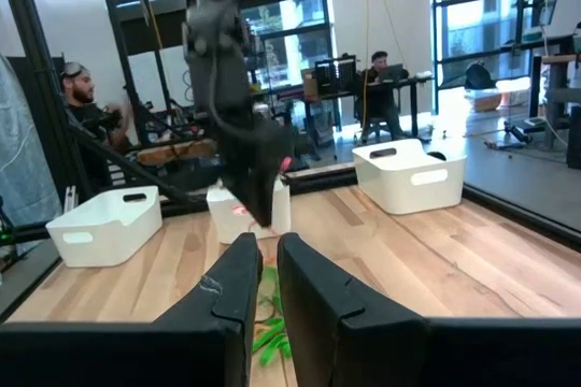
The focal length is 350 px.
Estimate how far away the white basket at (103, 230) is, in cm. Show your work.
True span ≈ 19.6 cm
Opposite edges: (60, 253), (159, 204)
Span in pixels = √((159 − 60)² + (253 − 204)²) = 110 px
Distance = focal length × true span ÷ span in pixels = 350 × 19.6 ÷ 110 = 62.4 cm
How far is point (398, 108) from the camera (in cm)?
355.4
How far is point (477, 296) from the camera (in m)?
0.363
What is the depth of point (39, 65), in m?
0.687
